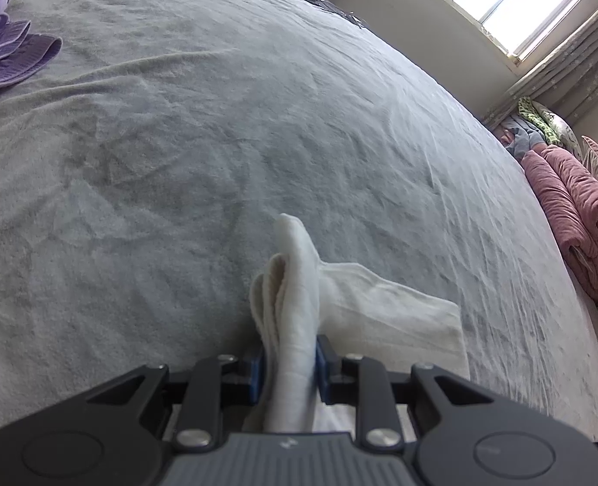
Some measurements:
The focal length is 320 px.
The spot at pixel (x=191, y=427) is how far from the camera? Round it.
~2 in
In three-dimensional space, how far apart are the spot at pixel (x=17, y=338) and the spot at pixel (x=191, y=427)? Round it.
~4 in
What distance is the spot at pixel (x=531, y=238) from the camera at? Round it.
~25 in
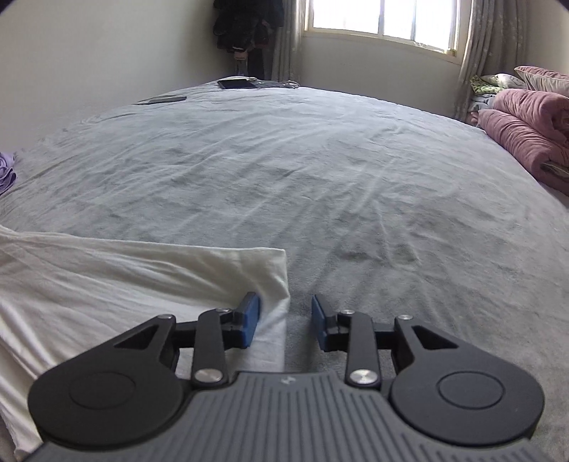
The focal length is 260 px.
The spot at pixel (x=465, y=314) is how far from the camera? Round it.
~6 in
In three-dimensional space, how far apart are the spot at pixel (x=487, y=112) and the spot at pixel (x=138, y=320)? Round it.
~54 in
What distance is the spot at pixel (x=138, y=320) from the camera at? Round it.
~5 in
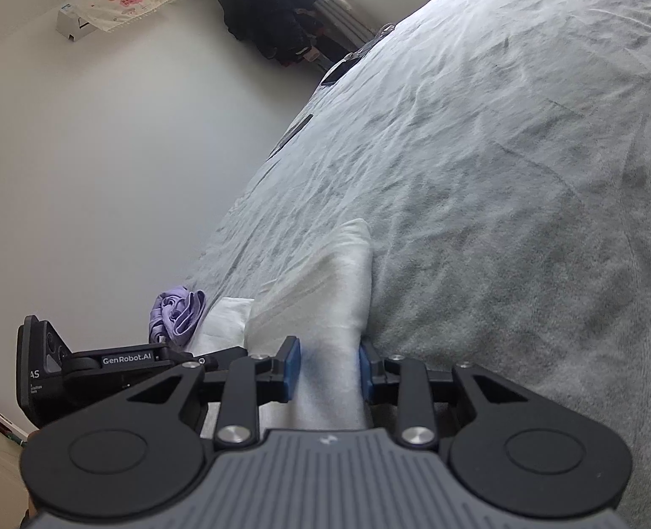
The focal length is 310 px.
The spot at pixel (x=396, y=282) is how far from the camera? Round it.
~6 in
In three-dimensional space, how far apart are the spot at pixel (x=355, y=290) and the spot at pixel (x=525, y=52)? Round it.
~10 in
What distance is the spot at pixel (x=314, y=76) from the camera at? Round it.
~88 in
